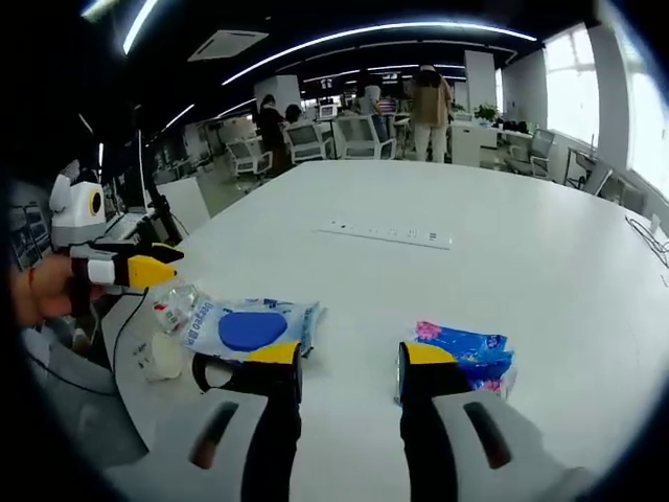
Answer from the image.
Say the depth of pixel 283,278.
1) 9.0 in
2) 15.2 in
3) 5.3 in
2)
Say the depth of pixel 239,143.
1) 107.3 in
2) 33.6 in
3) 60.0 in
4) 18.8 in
1)
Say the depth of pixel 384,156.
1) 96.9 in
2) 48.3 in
1)
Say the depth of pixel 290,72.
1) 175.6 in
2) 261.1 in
1)
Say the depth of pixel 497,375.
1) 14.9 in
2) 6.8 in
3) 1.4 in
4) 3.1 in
2)
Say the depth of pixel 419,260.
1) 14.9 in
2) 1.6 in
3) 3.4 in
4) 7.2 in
1)
